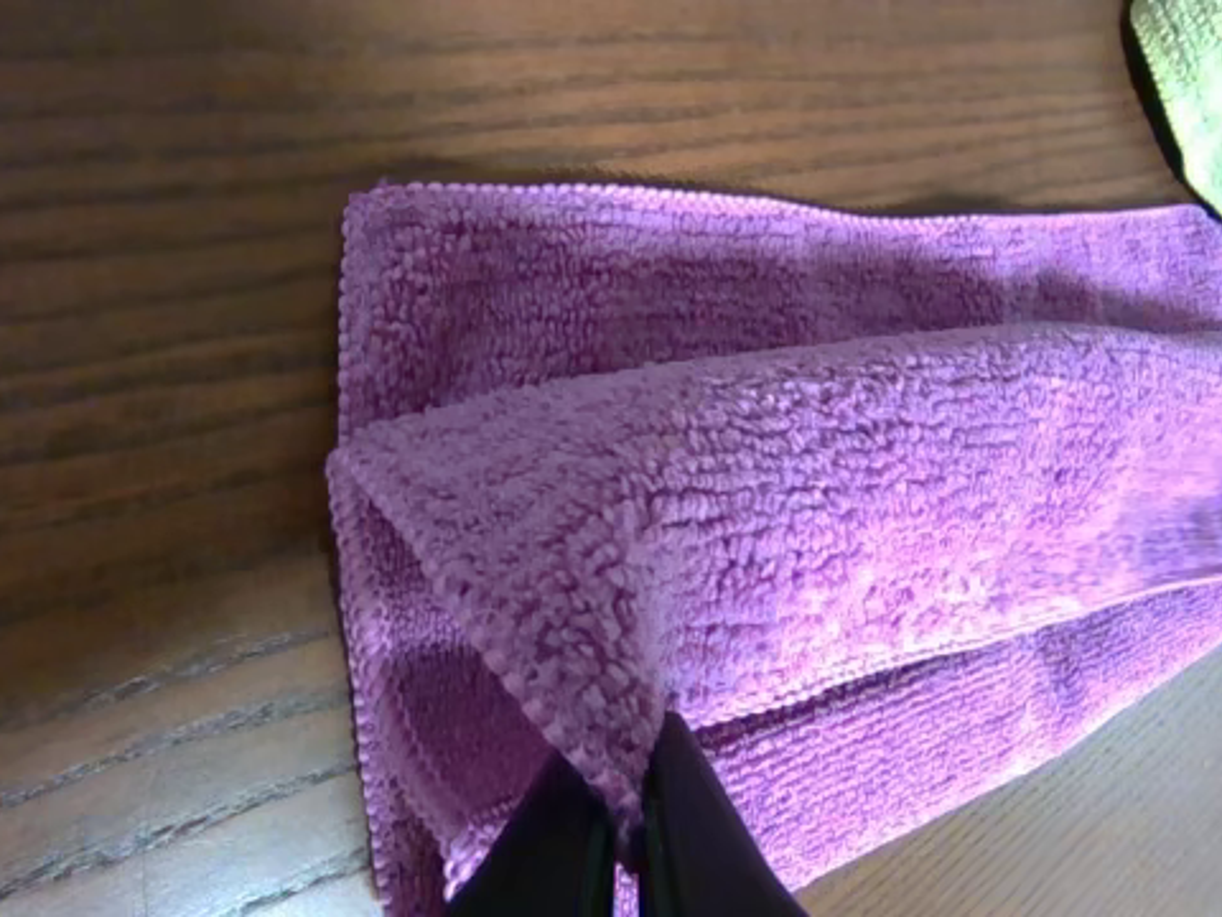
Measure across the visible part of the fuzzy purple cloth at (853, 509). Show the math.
Physical size ≈ 12.3 cm
Endpoints: (832, 213), (878, 840)
Size in pixels = √((878 − 832)² + (840 − 213)²) = 629 px
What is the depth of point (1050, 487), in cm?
16.7
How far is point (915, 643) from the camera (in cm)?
15.1
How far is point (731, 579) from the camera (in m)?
0.11
